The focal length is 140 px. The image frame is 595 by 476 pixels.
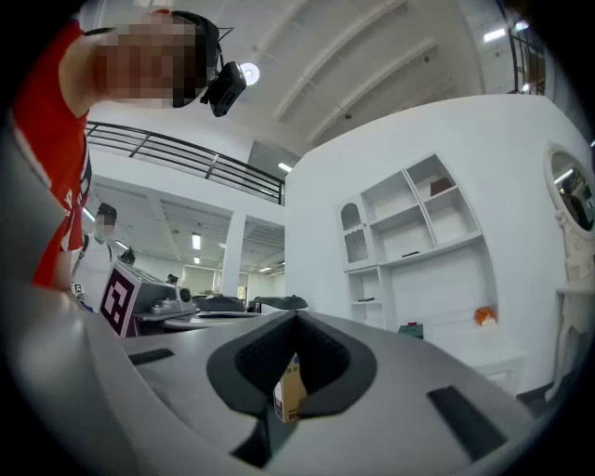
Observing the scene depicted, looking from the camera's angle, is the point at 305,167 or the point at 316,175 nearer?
the point at 316,175

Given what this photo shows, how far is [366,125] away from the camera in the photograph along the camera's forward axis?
1.470 meters

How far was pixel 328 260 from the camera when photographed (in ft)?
5.070

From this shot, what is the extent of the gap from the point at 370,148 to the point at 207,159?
8.654 ft

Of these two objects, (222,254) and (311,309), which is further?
(222,254)

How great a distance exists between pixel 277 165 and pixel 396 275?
3.871m

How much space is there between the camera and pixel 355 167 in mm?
1506

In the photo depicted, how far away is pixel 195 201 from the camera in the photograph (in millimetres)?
1734

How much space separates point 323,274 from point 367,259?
0.698 meters

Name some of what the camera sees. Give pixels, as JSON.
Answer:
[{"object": "far-off carton", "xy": [289, 392]}]

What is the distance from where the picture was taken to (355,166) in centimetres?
151.0

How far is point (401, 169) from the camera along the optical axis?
85.4 centimetres

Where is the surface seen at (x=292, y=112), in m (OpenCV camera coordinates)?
(-0.159, -3.434, 3.109)

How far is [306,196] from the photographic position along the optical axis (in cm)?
219.6

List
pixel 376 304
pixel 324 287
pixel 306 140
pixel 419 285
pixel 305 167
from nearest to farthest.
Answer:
pixel 419 285 → pixel 376 304 → pixel 324 287 → pixel 305 167 → pixel 306 140

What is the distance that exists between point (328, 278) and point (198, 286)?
5865 millimetres

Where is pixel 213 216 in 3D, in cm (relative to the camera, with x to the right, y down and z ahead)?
(-159.6, -39.0, 239.8)

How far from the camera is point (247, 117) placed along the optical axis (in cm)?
306.7
